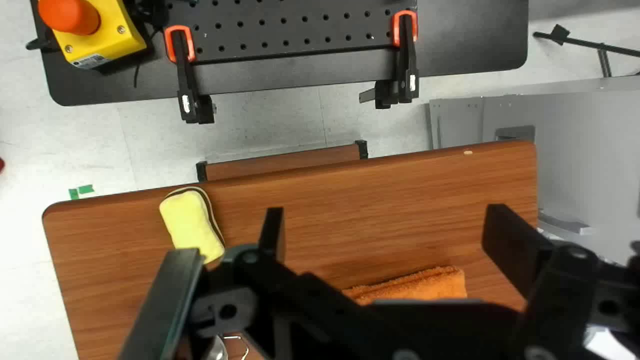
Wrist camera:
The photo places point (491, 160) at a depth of 18.0 inches.
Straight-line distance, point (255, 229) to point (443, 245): 9.4 inches.
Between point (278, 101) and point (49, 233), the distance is 30.9 inches.
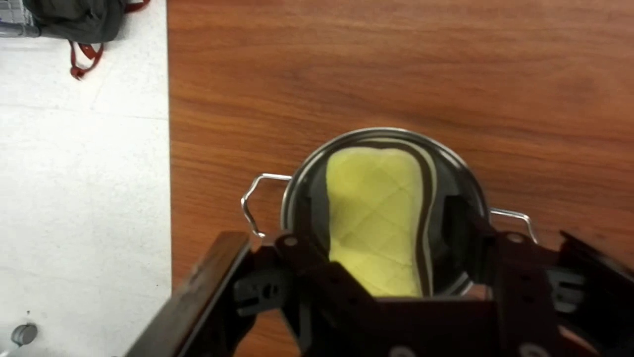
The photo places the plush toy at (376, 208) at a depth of 6.2 inches.
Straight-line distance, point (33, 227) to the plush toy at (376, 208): 55.0 inches.
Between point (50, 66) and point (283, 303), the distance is 50.2 inches.
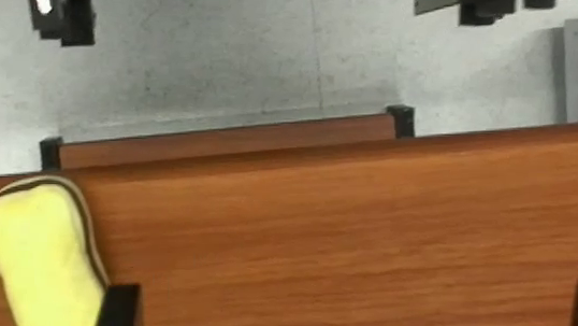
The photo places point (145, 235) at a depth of 16.0 inches.
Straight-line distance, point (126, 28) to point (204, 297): 29.6 inches.
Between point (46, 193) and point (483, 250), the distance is 9.1 inches.
